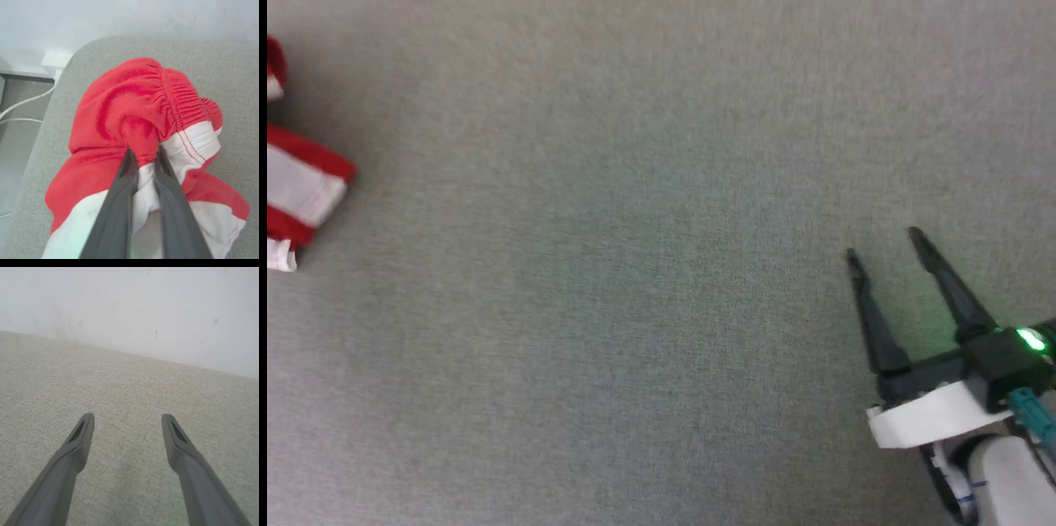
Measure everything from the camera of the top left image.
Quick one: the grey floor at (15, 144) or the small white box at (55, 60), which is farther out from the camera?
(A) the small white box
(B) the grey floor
B
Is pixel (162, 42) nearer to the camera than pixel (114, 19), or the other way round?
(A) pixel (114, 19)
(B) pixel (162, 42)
B
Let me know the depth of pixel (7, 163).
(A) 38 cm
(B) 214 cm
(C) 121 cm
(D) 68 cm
D
